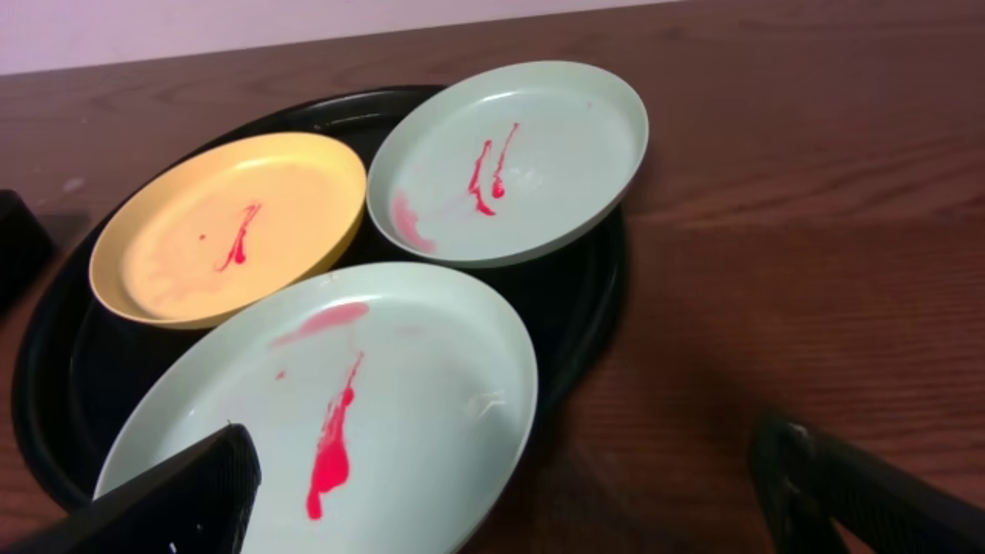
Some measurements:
In the pointing direction, the distance still to close between the jaws and the small tray at (94, 359) is 17.0 cm.
